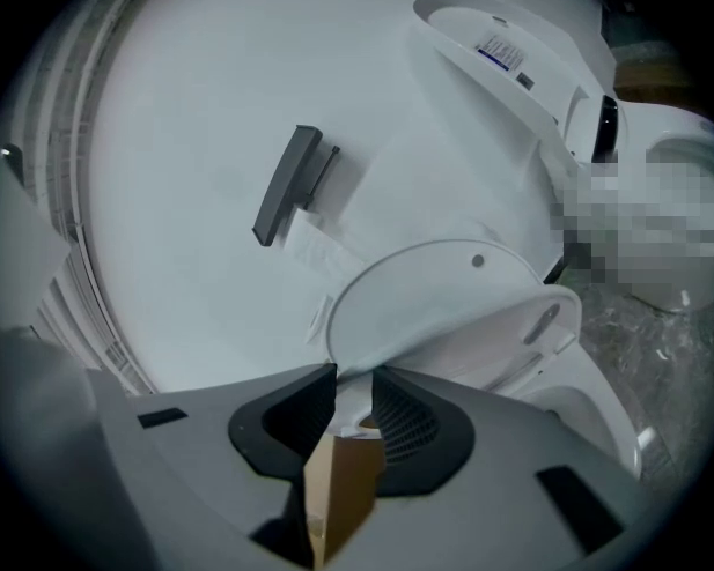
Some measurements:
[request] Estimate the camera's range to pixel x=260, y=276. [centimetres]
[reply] 51.6 centimetres.
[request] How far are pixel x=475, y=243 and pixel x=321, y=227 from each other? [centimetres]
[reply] It comes to 32.9 centimetres.
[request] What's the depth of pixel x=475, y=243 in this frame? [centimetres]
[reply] Around 16.2 centimetres.
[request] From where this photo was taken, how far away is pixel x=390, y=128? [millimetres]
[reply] 320 millimetres.
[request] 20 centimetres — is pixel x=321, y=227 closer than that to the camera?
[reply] nope
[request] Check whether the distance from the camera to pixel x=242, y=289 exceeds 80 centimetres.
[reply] nope
